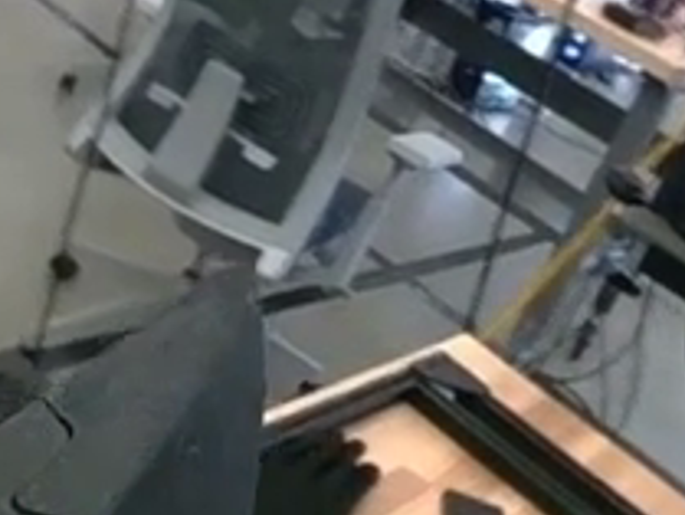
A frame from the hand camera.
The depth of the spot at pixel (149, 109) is 77.8 inches.
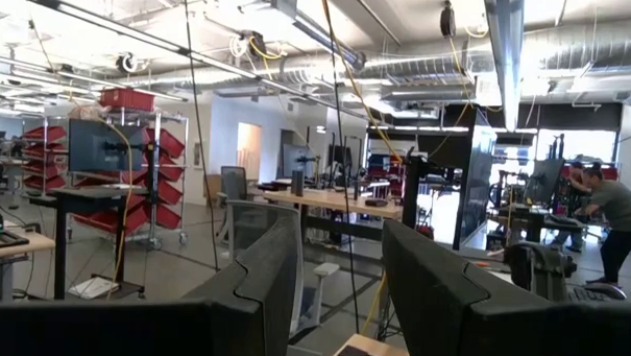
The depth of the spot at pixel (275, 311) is 2.7 inches.
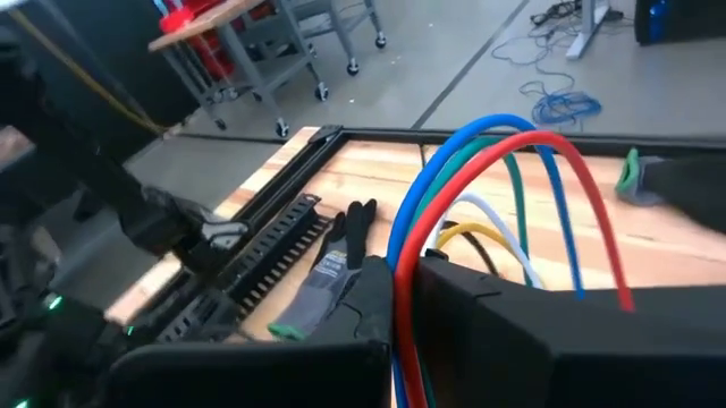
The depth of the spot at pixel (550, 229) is 16.6 inches.
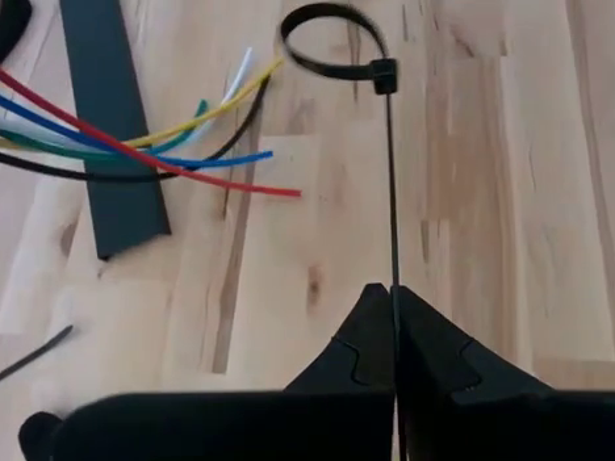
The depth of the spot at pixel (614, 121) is 10.0 inches.
